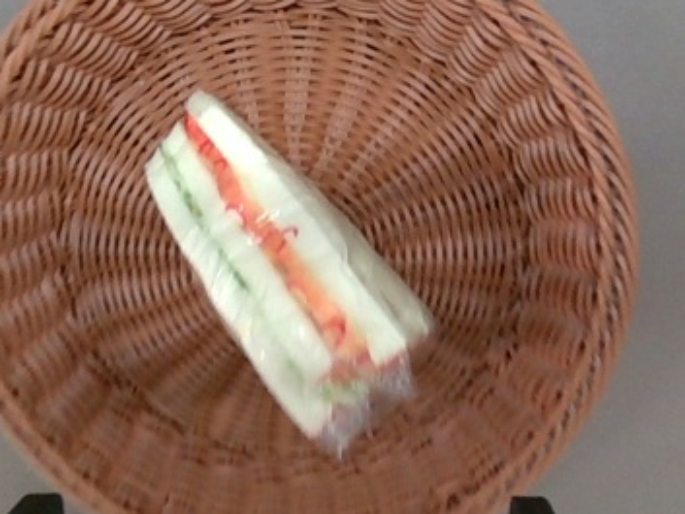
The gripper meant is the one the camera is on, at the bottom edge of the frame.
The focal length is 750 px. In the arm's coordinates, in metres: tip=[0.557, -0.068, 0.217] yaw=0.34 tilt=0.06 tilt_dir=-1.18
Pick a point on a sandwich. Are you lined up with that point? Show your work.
Sandwich: pixel (288, 262)
Spot straight below the gripper: (309, 364)
Offset right in the picture ≈ -0.008 m
Offset up in the picture ≈ 0.028 m
Picture right, in the arm's axes = (cos(yaw), sin(yaw)) = (cos(0.34), sin(0.34)) = (0.943, 0.333)
Picture up, in the arm's axes = (-sin(yaw), cos(yaw)) = (-0.333, 0.943)
Move = offset right * picture right + offset up * picture up = -0.008 * (0.943, 0.333) + 0.028 * (-0.333, 0.943) = (-0.017, 0.024) m
Target = tip + move = (0.557, -0.068) + (-0.017, 0.024) = (0.540, -0.044) m
Length of the move = sqrt((-0.017)^2 + 0.024^2) = 0.029 m
Lined up (within 0.02 m)? 0.029 >= 0.02, so no
